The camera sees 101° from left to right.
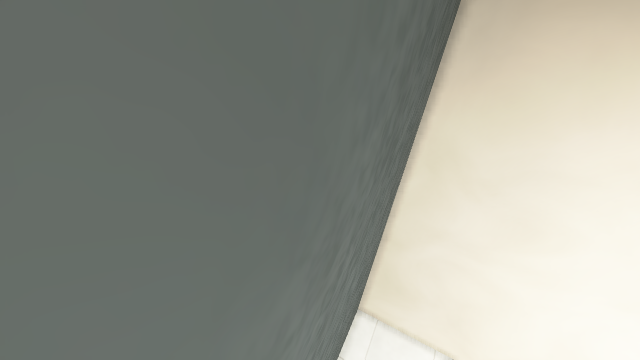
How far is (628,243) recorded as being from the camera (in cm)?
87.2

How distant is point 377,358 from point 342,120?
1.747m

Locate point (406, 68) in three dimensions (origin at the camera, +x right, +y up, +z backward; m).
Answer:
(0.109, 0.140, -0.332)

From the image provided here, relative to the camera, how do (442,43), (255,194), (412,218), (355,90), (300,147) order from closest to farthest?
1. (255,194)
2. (300,147)
3. (355,90)
4. (442,43)
5. (412,218)

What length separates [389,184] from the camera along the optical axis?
685 mm

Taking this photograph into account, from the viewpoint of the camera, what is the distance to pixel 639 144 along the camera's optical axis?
0.745 m

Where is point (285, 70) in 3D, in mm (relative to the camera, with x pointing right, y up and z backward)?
(-13, 41, -99)

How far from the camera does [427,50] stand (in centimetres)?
45.9

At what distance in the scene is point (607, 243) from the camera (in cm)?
90.0

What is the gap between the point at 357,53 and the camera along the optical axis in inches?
6.33

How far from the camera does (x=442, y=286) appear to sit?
4.347ft

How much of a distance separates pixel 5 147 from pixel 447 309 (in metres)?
1.670

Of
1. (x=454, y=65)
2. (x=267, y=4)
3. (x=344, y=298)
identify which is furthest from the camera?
(x=454, y=65)

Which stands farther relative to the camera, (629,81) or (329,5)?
(629,81)

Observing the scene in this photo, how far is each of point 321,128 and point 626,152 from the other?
42.55 inches

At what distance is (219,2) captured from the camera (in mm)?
65

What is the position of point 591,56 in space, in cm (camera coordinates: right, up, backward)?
(72.4, 32.9, -70.4)

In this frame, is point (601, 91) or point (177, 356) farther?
point (601, 91)

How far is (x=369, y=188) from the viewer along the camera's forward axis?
0.393 metres

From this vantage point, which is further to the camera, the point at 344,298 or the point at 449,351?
the point at 449,351

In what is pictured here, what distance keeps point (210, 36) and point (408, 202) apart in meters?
1.198

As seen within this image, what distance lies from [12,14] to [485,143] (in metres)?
1.086

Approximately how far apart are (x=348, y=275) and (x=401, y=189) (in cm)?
71.1
